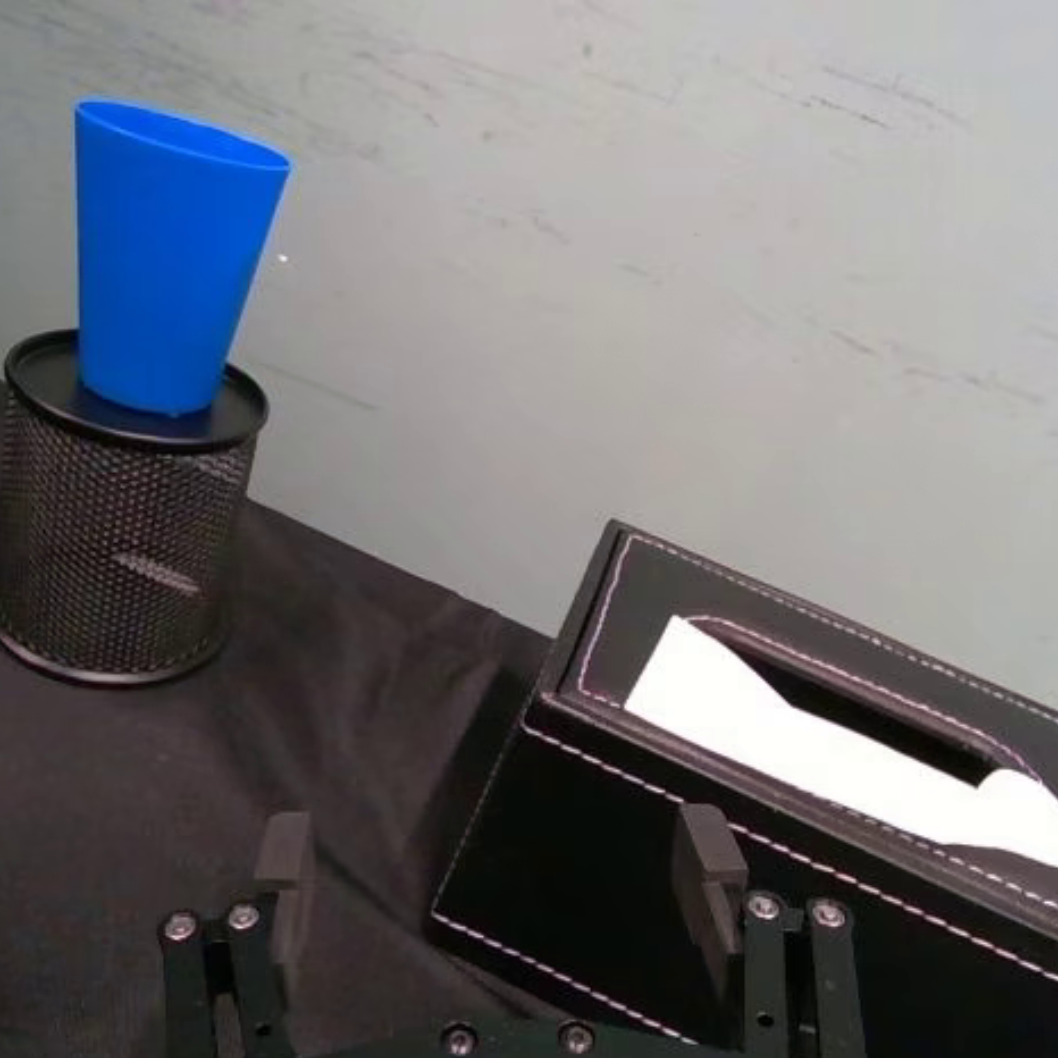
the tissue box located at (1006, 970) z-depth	8.0 inches
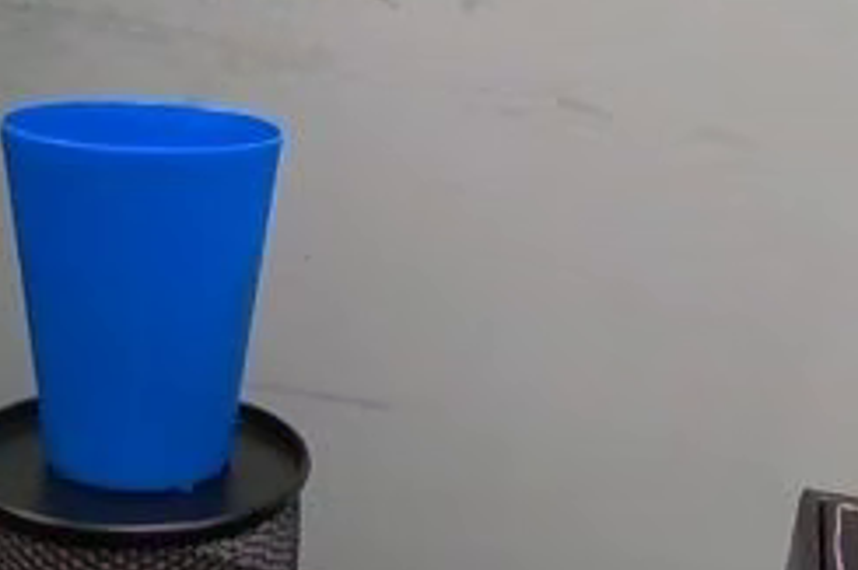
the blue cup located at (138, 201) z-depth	11.2 inches
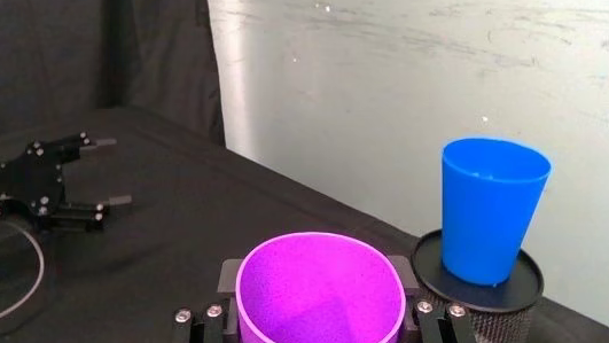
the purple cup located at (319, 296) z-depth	6.6 inches
